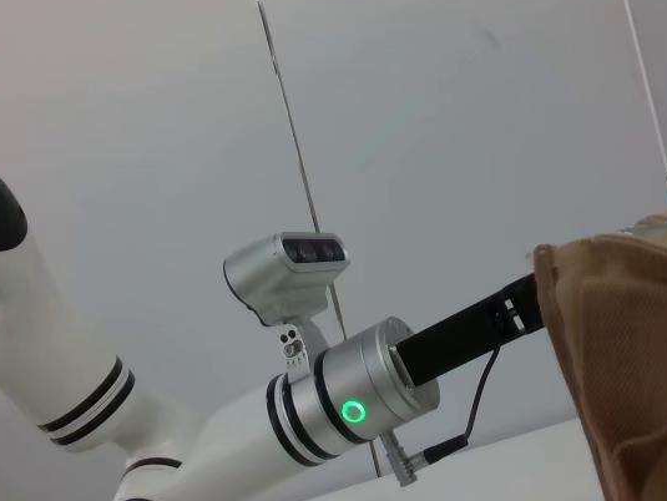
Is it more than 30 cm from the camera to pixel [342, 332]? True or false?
True.
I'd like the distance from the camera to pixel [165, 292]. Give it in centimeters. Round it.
77 cm.
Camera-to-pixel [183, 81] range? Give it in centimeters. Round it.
77 cm.
